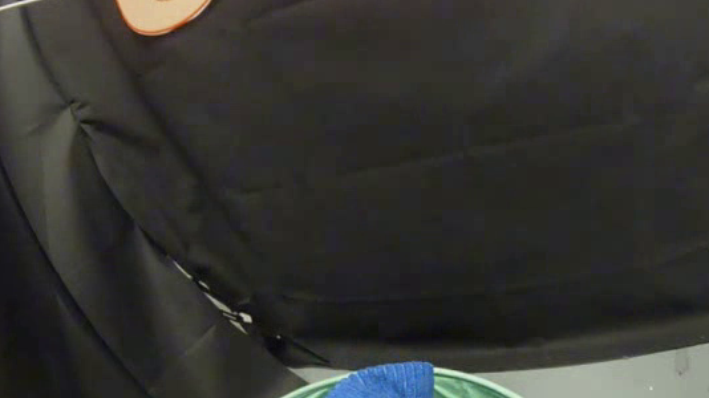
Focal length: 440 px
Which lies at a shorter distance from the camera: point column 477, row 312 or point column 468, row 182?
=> I'd say point column 468, row 182.
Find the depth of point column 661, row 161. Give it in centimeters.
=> Maybe 68.4 centimetres.
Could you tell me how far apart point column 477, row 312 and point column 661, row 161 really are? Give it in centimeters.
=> Around 58.0 centimetres.
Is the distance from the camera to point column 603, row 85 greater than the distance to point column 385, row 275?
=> no
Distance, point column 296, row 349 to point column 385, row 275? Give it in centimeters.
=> They're about 42.5 centimetres apart.
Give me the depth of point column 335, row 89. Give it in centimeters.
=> Looks like 76.6 centimetres.
